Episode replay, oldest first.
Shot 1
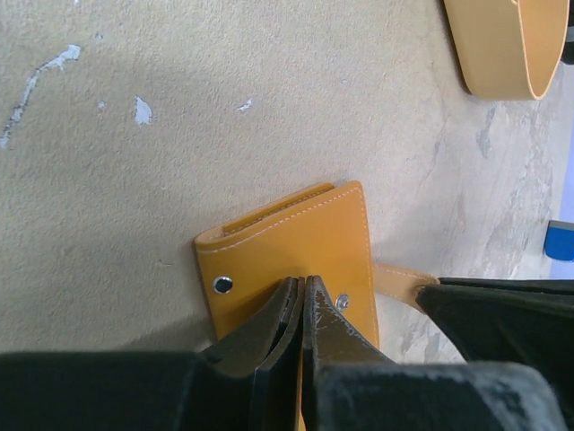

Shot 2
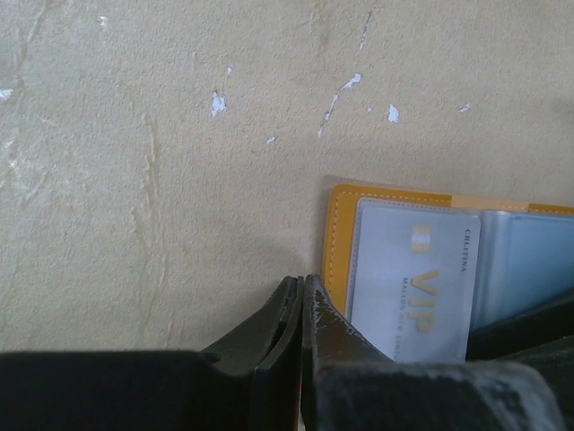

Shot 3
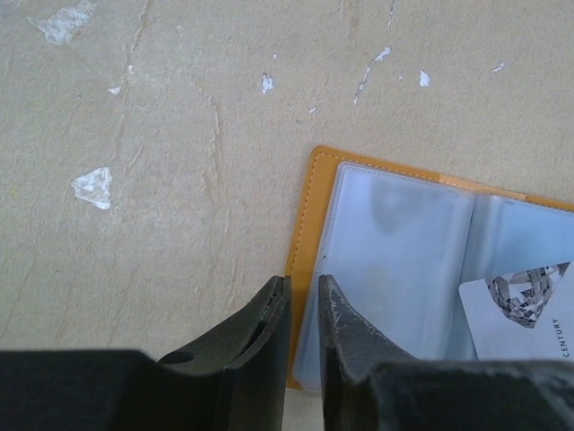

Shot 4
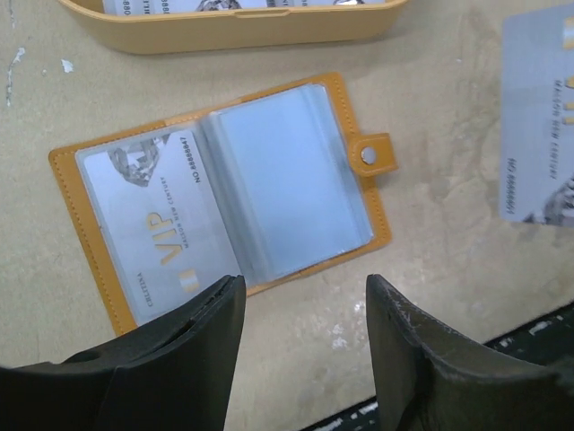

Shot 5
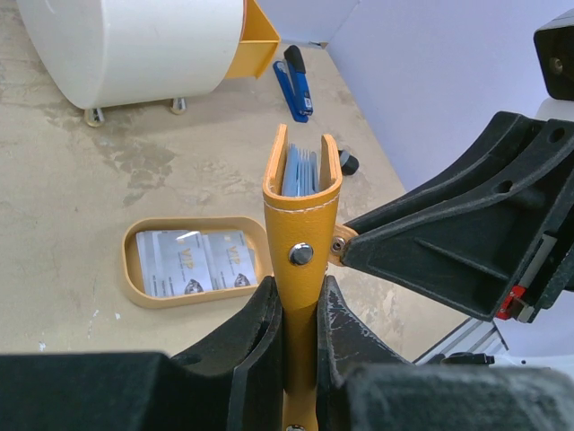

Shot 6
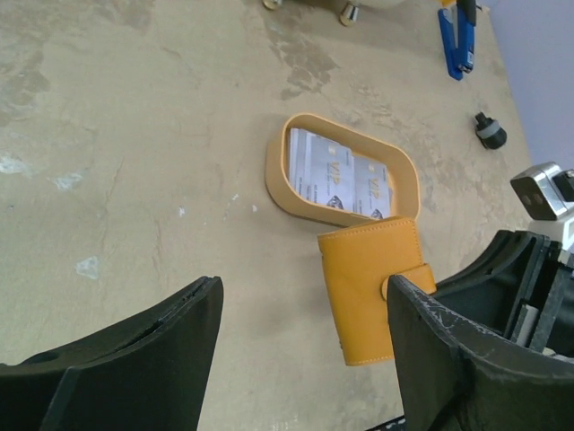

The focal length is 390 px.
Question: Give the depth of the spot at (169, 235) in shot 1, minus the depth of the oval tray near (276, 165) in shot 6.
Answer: -250 mm

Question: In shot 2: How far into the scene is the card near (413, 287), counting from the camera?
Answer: approx. 153 mm

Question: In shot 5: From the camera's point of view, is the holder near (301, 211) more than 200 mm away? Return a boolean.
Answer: false

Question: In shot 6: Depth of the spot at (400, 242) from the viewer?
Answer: approx. 288 mm

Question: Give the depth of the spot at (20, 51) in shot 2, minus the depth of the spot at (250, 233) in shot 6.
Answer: -252 mm

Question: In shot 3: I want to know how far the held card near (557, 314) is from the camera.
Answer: approx. 135 mm

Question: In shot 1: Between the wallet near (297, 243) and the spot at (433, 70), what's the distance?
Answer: approx. 148 mm

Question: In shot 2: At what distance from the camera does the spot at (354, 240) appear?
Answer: approx. 150 mm

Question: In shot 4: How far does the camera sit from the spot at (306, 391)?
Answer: approx. 222 mm

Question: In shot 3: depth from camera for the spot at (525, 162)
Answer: approx. 169 mm

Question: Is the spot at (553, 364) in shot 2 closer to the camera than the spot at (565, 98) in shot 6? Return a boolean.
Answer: true

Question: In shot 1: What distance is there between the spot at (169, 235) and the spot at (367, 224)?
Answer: approx. 90 mm

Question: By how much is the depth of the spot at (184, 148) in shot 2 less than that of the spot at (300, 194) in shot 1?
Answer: 22 mm

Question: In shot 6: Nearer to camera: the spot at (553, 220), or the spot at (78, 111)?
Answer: the spot at (553, 220)

